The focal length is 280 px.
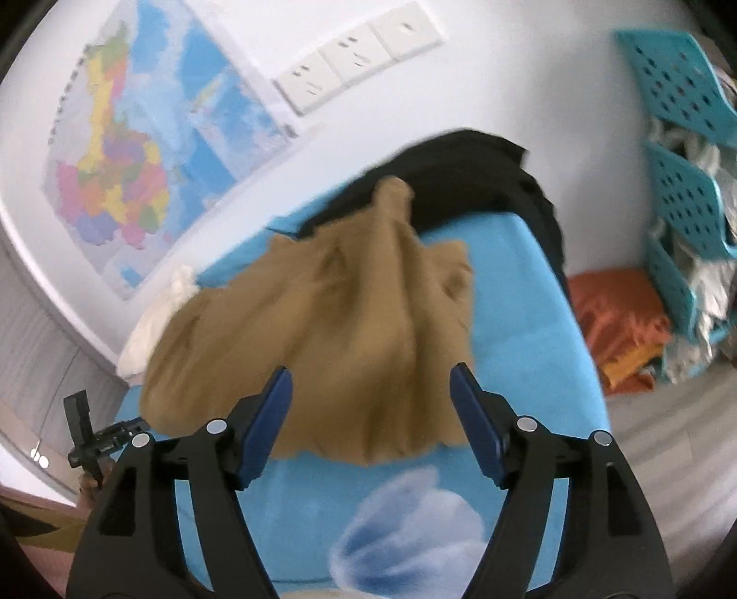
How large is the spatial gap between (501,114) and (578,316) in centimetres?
39.3

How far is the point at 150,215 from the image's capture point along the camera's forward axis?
505mm

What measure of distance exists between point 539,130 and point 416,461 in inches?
19.12

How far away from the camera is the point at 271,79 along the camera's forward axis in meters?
0.326

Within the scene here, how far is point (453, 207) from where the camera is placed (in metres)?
0.259

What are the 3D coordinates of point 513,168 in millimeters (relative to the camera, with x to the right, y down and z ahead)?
(175, -161, 285)

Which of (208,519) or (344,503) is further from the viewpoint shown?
(344,503)

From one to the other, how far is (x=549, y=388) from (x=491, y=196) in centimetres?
18.4

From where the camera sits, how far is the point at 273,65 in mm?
308

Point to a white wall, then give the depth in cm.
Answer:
(507, 83), 29.7 cm

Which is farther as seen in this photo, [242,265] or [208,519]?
[242,265]

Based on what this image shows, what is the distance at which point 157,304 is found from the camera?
527 millimetres

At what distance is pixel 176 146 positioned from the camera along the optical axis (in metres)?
0.396

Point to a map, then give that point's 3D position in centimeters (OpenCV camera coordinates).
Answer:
(151,152), at (-44.8, -30.7, 39.8)

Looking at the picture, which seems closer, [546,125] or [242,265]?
[546,125]

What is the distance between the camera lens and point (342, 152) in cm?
41.5

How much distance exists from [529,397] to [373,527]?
11.3cm

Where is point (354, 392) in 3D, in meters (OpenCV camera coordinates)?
(-0.007, 0.049, 0.146)

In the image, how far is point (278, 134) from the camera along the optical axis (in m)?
0.394
